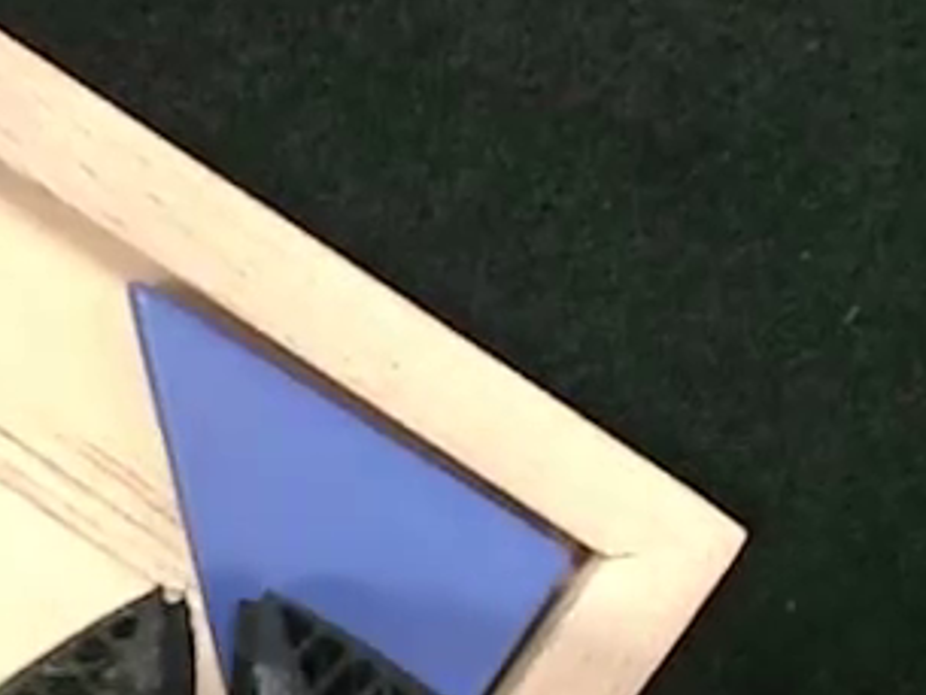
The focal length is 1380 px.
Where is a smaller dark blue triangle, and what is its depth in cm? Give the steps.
Location: (338, 523)
Edge pixels: (216, 646), (359, 417)
Apparent size = sqrt((359 - 216)**2 + (646 - 417)**2) = 270 px
Real size ~ 2.6 cm
Depth = focal length * real size / apparent size = 1380 * 2.6 / 270 = 13.3 cm
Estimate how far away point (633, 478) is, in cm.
13.5
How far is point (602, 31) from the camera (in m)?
0.134
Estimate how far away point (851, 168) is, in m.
0.136
